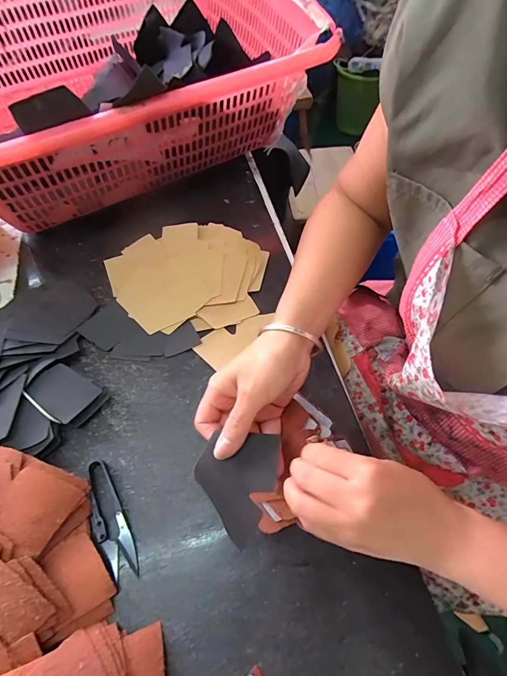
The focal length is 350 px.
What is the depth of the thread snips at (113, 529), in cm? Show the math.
Edge pixels: (96, 461), (138, 577)
True size ≈ 10.5 cm
Size in pixels = √((138 − 96)² + (577 − 461)²) = 123 px
Distance from the camera = focal length × true size / size in pixels = 350 × 10.5 / 123 = 29.9 cm
